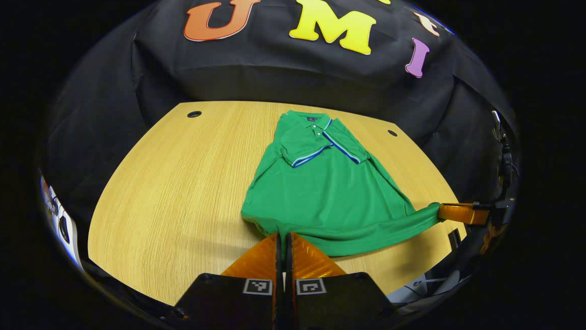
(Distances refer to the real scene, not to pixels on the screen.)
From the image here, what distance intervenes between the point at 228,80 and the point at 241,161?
43.7cm

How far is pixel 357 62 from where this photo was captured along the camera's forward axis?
49.0 centimetres

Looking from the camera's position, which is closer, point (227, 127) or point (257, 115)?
point (227, 127)

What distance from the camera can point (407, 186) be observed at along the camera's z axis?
1.167 ft

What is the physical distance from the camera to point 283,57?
473 mm

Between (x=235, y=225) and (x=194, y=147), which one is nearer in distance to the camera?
(x=235, y=225)

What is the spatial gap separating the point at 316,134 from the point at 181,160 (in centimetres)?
35.5

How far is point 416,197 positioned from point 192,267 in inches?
19.97

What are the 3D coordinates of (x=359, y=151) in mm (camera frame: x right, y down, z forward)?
(174, -40, 401)

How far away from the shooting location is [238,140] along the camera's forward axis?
1.261 ft

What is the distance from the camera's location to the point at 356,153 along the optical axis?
39.4cm

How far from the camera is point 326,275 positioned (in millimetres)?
77

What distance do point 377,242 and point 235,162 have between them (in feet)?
1.076

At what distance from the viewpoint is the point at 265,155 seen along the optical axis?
0.344 metres

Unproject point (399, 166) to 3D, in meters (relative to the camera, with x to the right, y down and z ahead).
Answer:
(0.324, 0.000, 0.419)

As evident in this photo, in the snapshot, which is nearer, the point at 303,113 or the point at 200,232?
the point at 200,232

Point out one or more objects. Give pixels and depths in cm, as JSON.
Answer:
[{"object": "shirt", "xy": [326, 198], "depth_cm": 28.2}, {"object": "table", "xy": [174, 188], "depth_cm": 24.7}]

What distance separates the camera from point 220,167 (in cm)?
30.9
